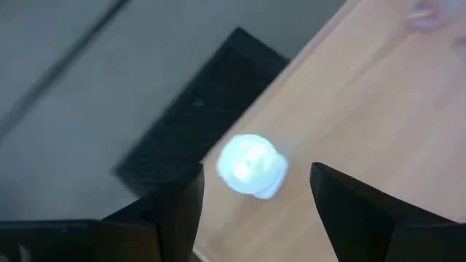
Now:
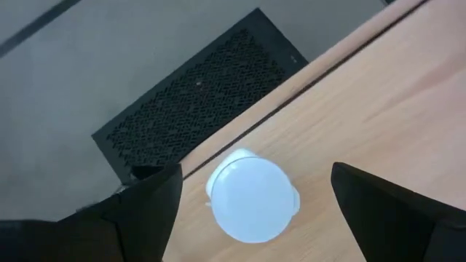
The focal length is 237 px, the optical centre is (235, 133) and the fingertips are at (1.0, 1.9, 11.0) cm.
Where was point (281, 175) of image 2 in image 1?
[270, 145]
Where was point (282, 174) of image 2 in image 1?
[271, 145]
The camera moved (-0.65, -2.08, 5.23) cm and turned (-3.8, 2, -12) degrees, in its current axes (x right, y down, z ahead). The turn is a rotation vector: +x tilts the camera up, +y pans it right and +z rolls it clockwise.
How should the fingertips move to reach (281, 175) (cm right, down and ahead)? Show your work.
Match in image 1: (270, 145)
Lens distortion: small
With the camera's turn undone = (270, 145) rotated by (3.8, -2, 12) degrees = (260, 135)
Disparity in y = 135 - 175 = -40 px
Pixels from centre = 135 - 133 = 2 px
Depth = (focal length * move down - pixels from centre * move ahead) / disparity = (237 * (-2.08) - 2 * 5.23) / (-40) = (-492.96 - 10.46) / (-40) = -503.42 / (-40) = 12.6 cm
Right of the camera = (x - centre x) * depth / focal length = (281 - 235) * 12.6 / 237 = 2.4 cm
Down from the camera = (y - centre y) * depth / focal length = (175 - 133) * 12.6 / 237 = 2.2 cm
Offset = (right, down, depth) - fingertips = (2.4, 2.2, 12.6) - (1.0, 1.9, 11.0) = (1.4, 0.3, 1.6) cm
Between the fingers? maybe
